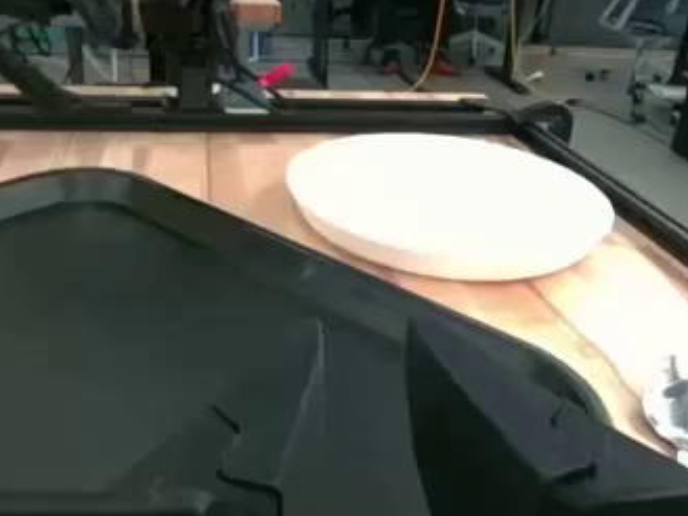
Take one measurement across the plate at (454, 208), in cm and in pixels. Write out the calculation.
Actual span ≈ 25.0 cm
Opposite edges: (290, 189), (611, 225)
Span in pixels = √((611 - 290)² + (225 - 189)²) = 323 px
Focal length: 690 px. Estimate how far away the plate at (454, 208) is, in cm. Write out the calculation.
Depth = focal length · actual span / span in pixels = 690 · 25.0 / 323 = 53.4 cm
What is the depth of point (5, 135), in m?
0.685
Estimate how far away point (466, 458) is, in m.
0.076
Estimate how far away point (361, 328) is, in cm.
41.1
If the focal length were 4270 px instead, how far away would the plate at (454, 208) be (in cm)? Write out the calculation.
Depth = focal length · actual span / span in pixels = 4270 · 25.0 / 323 = 330.5 cm
